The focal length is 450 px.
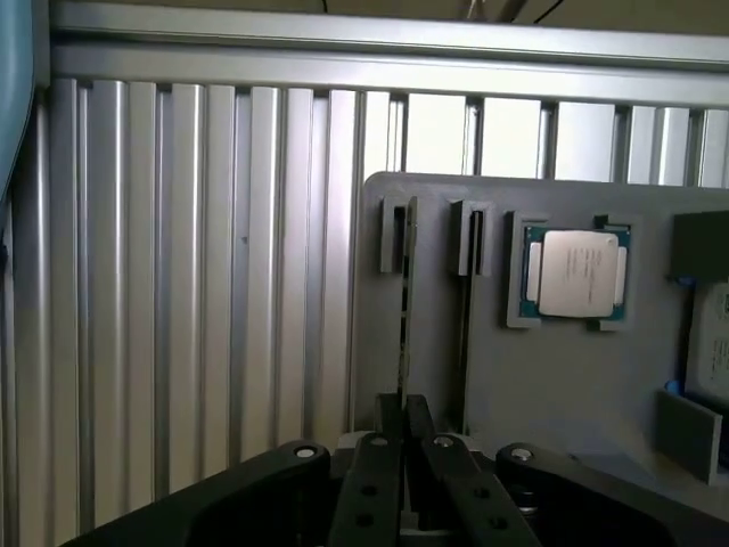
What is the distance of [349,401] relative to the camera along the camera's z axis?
0.790 ft

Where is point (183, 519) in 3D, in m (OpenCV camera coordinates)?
(-0.031, 0.041, 0.076)

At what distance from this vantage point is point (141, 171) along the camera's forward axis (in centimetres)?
23.1

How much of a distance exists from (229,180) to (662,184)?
23.0cm

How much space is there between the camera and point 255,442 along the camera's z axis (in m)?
0.240

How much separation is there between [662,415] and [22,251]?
0.346 m

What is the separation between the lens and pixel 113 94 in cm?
22.8

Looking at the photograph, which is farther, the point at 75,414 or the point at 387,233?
the point at 75,414

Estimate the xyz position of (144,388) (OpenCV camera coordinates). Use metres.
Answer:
(-0.117, 0.058, 0.237)

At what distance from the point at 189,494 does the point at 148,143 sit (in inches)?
7.85

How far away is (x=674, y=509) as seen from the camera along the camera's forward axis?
0.078 meters

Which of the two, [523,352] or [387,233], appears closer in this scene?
[387,233]

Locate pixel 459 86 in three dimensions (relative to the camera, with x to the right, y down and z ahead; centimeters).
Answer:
(5.0, -10.0, 23.2)

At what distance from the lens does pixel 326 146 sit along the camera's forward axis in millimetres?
235

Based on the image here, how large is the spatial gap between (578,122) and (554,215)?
0.173 feet

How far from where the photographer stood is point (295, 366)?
0.239m

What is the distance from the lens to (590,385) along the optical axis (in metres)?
0.235

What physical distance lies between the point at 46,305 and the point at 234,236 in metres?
0.106

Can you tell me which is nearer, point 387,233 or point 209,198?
point 387,233

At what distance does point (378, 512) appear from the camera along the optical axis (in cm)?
7.8

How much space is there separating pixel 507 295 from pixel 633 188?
8.8cm
